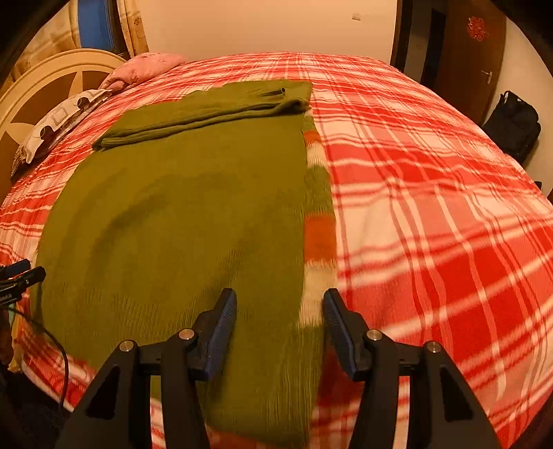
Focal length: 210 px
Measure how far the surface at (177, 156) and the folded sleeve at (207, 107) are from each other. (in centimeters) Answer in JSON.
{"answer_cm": 15.4}
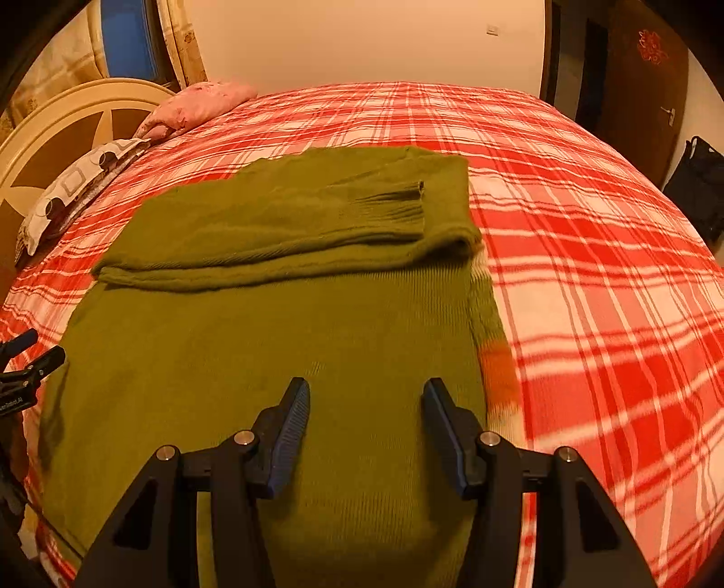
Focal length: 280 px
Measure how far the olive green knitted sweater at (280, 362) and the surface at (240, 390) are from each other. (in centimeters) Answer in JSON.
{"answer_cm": 2.7}
